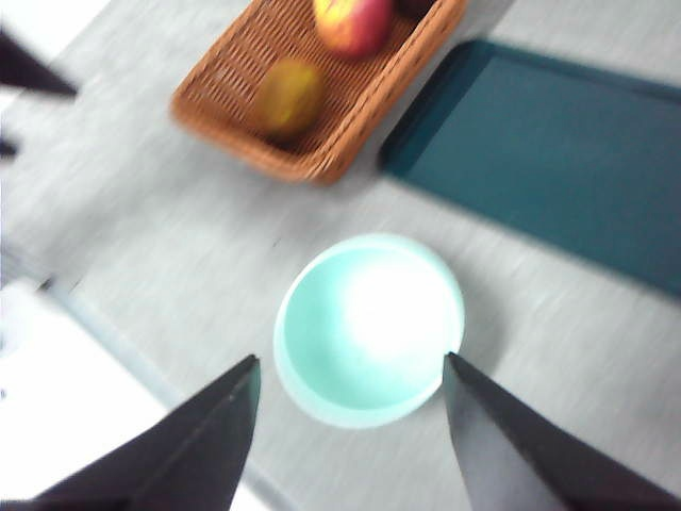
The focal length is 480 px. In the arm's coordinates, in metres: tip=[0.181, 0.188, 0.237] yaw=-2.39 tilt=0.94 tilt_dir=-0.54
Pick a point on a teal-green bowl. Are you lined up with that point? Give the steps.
Teal-green bowl: pixel (369, 329)
Spot straight below the gripper: (469, 465)
Offset right in the picture ≈ -0.061 m
Offset up in the picture ≈ 0.094 m
Picture right, in the arm's axes = (cos(yaw), sin(yaw)) = (cos(-2.39), sin(-2.39)) = (-0.731, -0.683)
Picture up, in the arm's axes = (-sin(yaw), cos(yaw)) = (0.683, -0.731)
Move = offset right × picture right + offset up × picture up = -0.061 × (-0.731, -0.683) + 0.094 × (0.683, -0.731) = (0.109, -0.027) m
Goal = tip + move = (0.181, 0.188) + (0.109, -0.027) = (0.290, 0.161) m
Distance to move = √(0.109² + (-0.027)²) = 0.112 m
Lined up (within 0.02 m)? 0.112 ≥ 0.02, so no
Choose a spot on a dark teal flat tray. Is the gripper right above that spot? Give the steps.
Dark teal flat tray: pixel (554, 150)
Spot straight below the gripper: (469, 465)
Offset right in the picture ≈ 0.092 m
Offset up in the picture ≈ 0.218 m
Picture right, in the arm's axes = (cos(yaw), sin(yaw)) = (cos(-2.39), sin(-2.39)) = (-0.731, -0.683)
Picture up, in the arm's axes = (-sin(yaw), cos(yaw)) = (0.683, -0.731)
Move = offset right × picture right + offset up × picture up = 0.092 × (-0.731, -0.683) + 0.218 × (0.683, -0.731) = (0.082, -0.222) m
Goal = tip + move = (0.181, 0.188) + (0.082, -0.222) = (0.263, -0.034) m
Distance to move = √(0.082² + (-0.222)²) = 0.237 m
Lined up (within 0.02 m)? 0.237 ≥ 0.02, so no
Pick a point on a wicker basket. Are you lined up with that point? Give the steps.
Wicker basket: pixel (320, 89)
Spot straight below the gripper: (469, 465)
Offset right in the picture ≈ -0.088 m
Offset up in the picture ≈ 0.308 m
Picture right, in the arm's axes = (cos(yaw), sin(yaw)) = (cos(-2.39), sin(-2.39)) = (-0.731, -0.683)
Picture up, in the arm's axes = (-sin(yaw), cos(yaw)) = (0.683, -0.731)
Move = offset right × picture right + offset up × picture up = -0.088 × (-0.731, -0.683) + 0.308 × (0.683, -0.731) = (0.275, -0.165) m
Goal = tip + move = (0.181, 0.188) + (0.275, -0.165) = (0.456, 0.023) m
Distance to move = √(0.275² + (-0.165)²) = 0.321 m
Lined up (within 0.02 m)? 0.321 ≥ 0.02, so no
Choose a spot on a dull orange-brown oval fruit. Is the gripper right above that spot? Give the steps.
Dull orange-brown oval fruit: pixel (288, 97)
Spot straight below the gripper: (469, 465)
Offset right in the picture ≈ -0.110 m
Offset up in the picture ≈ 0.288 m
Picture right, in the arm's axes = (cos(yaw), sin(yaw)) = (cos(-2.39), sin(-2.39)) = (-0.731, -0.683)
Picture up, in the arm's axes = (-sin(yaw), cos(yaw)) = (0.683, -0.731)
Move = offset right × picture right + offset up × picture up = -0.110 × (-0.731, -0.683) + 0.288 × (0.683, -0.731) = (0.277, -0.135) m
Goal = tip + move = (0.181, 0.188) + (0.277, -0.135) = (0.458, 0.053) m
Distance to move = √(0.277² + (-0.135)²) = 0.308 m
Lined up (within 0.02 m)? 0.308 ≥ 0.02, so no
